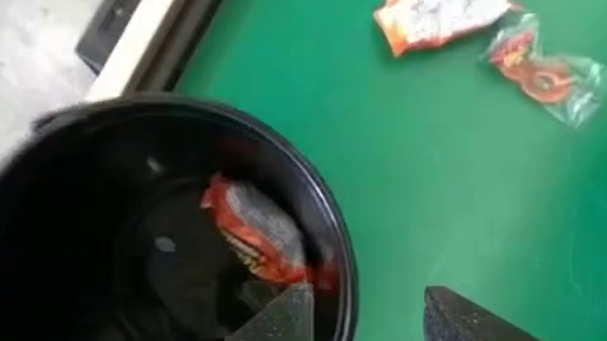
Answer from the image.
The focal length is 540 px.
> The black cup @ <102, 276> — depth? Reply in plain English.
Depth: 29.7 centimetres.
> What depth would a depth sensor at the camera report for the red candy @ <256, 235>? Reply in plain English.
28.6 centimetres.
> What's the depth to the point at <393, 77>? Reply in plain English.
32.4 centimetres, roughly.
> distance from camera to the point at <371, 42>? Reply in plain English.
It's about 32.7 centimetres away.
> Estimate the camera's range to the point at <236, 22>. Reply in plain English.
It's about 32.9 centimetres away.
